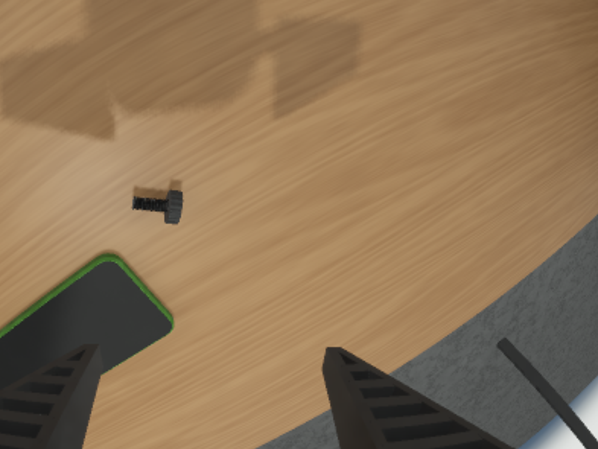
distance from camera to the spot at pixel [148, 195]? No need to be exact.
21 centimetres

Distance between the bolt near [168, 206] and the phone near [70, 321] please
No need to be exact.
10 centimetres

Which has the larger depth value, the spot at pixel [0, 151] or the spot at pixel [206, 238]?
the spot at pixel [206, 238]

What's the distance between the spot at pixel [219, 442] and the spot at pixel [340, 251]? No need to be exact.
22 centimetres

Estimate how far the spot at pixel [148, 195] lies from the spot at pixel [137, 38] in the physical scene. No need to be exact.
9 centimetres

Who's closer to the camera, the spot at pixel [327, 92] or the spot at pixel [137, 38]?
the spot at pixel [137, 38]

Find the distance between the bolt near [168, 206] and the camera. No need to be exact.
21 centimetres

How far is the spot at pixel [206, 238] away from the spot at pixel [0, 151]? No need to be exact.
13 centimetres

